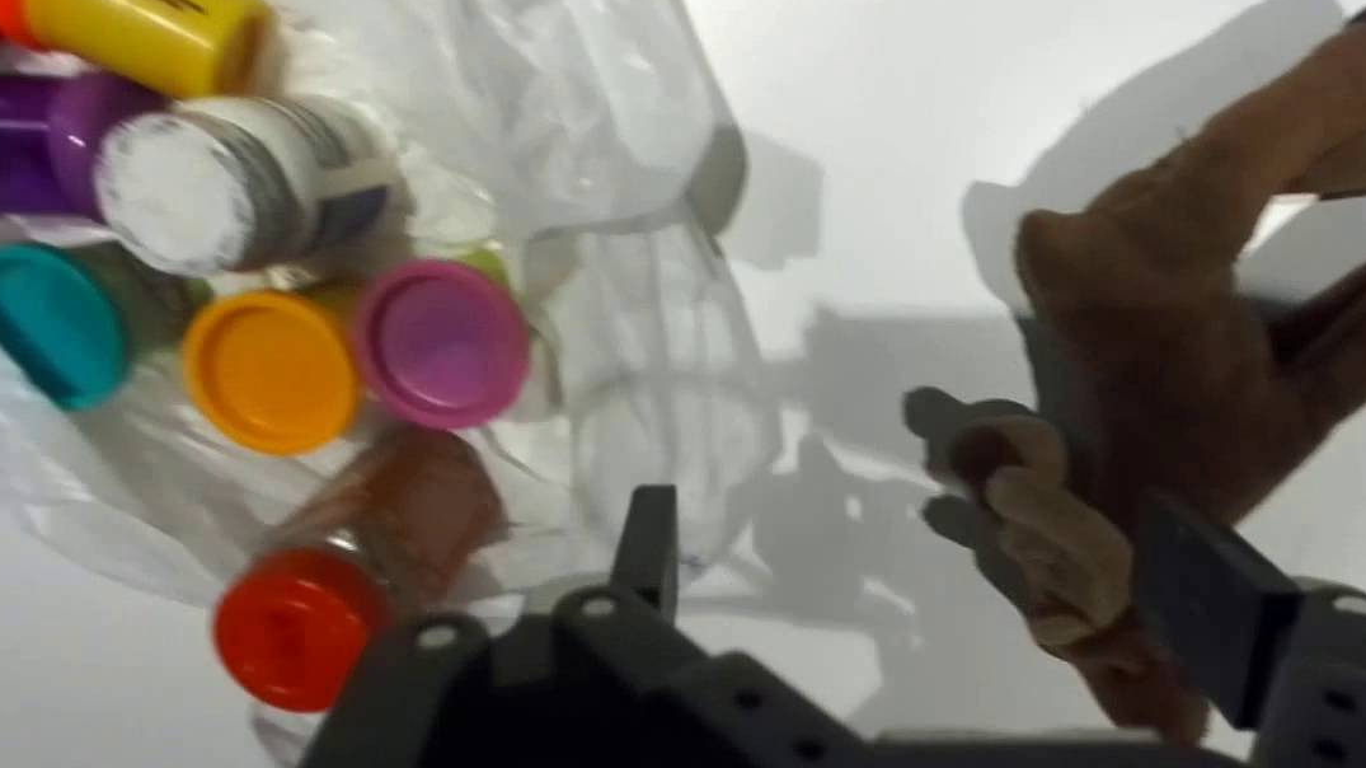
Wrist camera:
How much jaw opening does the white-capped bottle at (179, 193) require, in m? 0.045
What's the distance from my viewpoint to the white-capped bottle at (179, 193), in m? 0.232
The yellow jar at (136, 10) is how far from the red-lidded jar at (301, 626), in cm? 17.6
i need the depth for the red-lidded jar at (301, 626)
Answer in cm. 24.9
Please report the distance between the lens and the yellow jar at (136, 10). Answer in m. 0.259
